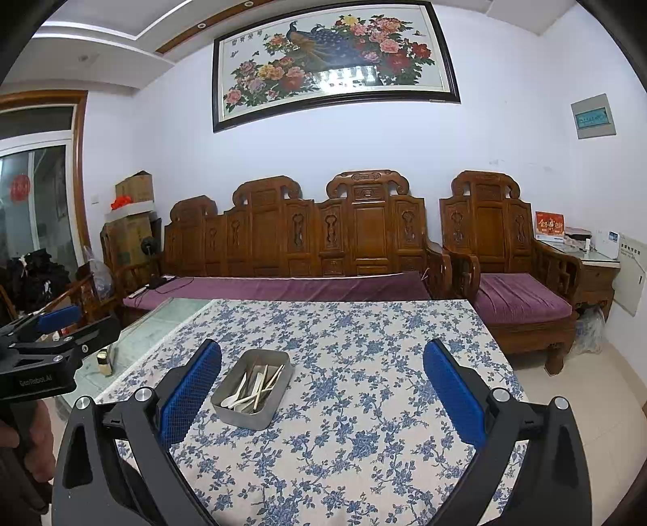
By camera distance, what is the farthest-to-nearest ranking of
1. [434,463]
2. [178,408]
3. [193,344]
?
[193,344] → [434,463] → [178,408]

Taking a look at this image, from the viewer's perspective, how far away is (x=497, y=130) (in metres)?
1.152

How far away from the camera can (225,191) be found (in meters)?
1.736

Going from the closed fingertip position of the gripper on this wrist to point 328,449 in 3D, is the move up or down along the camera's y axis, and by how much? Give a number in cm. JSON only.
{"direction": "down", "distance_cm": 27.3}

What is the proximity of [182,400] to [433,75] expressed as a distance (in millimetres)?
1901

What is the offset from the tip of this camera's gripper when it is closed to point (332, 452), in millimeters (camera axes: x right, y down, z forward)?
(17, 276, 222)

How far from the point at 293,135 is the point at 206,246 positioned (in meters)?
1.057

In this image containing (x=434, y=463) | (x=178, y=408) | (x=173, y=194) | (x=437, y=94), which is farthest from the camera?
(x=173, y=194)

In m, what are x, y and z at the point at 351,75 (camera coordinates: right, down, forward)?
(0.195, -1.317, 1.273)

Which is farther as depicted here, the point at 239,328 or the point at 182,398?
the point at 239,328

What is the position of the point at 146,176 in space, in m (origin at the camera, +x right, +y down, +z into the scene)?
(-1.670, -0.918, 1.808)

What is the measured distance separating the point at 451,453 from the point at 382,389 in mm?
217

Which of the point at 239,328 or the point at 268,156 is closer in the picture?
the point at 239,328

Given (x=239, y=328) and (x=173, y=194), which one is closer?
(x=239, y=328)

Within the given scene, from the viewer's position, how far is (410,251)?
4.752 feet

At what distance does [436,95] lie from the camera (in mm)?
1189

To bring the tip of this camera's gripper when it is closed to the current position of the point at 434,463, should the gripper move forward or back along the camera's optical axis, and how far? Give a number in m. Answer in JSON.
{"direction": "forward", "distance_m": 0.161}

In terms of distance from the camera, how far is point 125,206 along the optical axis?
1547 mm

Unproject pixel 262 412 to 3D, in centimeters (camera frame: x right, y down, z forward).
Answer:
(-11.0, 25.8, 40.0)

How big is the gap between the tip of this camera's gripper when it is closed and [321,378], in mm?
468

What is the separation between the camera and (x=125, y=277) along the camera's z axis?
1.496 meters

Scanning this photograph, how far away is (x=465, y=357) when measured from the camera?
540 mm

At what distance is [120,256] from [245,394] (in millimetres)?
1958

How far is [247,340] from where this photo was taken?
0.728 meters

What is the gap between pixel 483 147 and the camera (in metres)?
1.226

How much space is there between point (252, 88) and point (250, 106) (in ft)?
0.508

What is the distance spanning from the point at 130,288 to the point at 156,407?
2050 mm
